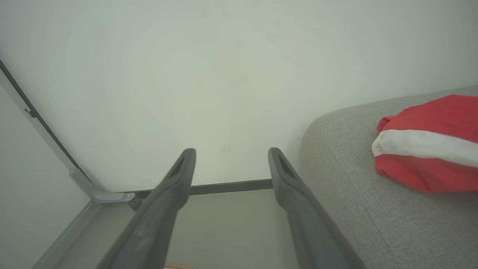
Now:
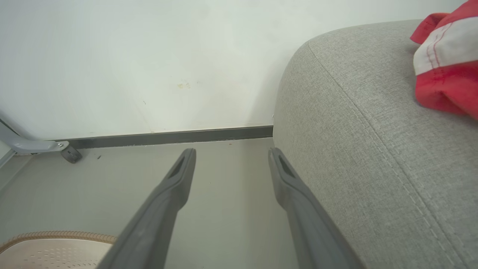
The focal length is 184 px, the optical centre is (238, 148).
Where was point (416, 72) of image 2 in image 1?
[374, 155]
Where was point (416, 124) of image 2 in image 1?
[375, 185]
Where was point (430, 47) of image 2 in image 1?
[377, 143]
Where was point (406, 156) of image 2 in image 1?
[369, 204]
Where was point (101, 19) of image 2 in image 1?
[175, 112]
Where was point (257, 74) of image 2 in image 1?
[282, 139]
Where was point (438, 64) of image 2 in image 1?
[382, 152]
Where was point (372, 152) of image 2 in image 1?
[353, 202]
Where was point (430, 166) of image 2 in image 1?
[380, 210]
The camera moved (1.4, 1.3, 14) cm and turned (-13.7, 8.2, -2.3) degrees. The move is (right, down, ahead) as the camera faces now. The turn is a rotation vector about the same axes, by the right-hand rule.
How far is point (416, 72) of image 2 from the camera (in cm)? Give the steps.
In image 1: (374, 155)
Lens distortion: too large to triangulate
Depth ≈ 14.1 cm
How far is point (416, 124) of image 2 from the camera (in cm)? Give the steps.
In image 1: (375, 185)
Lens distortion: too large to triangulate
Depth ≈ 13.2 cm
